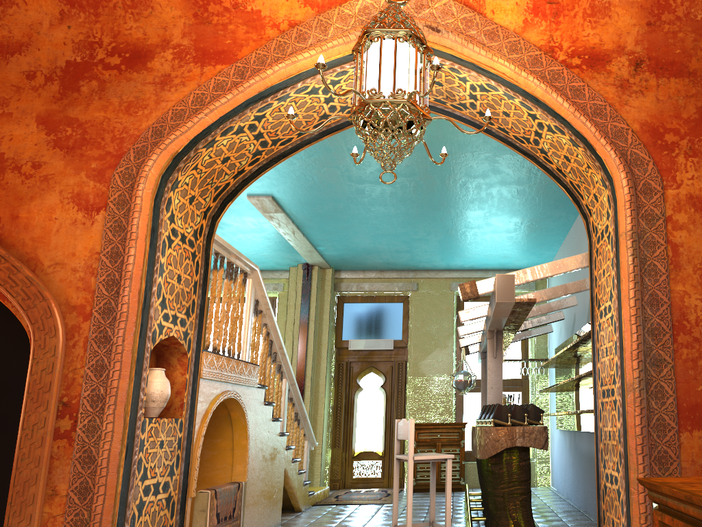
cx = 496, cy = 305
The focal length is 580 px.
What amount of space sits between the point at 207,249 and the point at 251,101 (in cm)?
148

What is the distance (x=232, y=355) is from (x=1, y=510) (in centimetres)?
226

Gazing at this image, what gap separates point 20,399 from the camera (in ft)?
15.9

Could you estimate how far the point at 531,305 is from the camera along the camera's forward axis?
5.39 metres

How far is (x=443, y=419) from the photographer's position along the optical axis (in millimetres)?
11810

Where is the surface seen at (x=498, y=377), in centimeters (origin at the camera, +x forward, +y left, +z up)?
(676, -9, -83)

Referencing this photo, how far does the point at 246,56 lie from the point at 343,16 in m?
0.83

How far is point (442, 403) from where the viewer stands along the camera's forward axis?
38.9ft

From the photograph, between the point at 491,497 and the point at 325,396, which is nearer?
the point at 491,497

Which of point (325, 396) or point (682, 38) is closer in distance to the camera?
point (682, 38)

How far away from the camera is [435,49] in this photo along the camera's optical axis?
4839 millimetres

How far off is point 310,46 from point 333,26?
0.24m

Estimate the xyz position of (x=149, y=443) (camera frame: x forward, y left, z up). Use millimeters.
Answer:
(4427, 2575, -1047)

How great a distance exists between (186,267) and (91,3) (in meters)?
2.15

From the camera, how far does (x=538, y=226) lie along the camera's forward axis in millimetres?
9689

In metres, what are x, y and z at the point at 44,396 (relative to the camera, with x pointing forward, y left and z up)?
(4.05, 3.09, -0.63)

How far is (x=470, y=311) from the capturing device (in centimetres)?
693

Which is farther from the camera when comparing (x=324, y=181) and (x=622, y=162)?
(x=324, y=181)

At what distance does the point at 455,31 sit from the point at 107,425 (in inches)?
151

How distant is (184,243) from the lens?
4.94 metres

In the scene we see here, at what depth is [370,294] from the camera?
484 inches

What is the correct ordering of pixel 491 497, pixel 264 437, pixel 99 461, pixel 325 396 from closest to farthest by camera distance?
1. pixel 99 461
2. pixel 491 497
3. pixel 264 437
4. pixel 325 396

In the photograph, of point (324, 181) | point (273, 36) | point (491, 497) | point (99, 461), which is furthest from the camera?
point (324, 181)
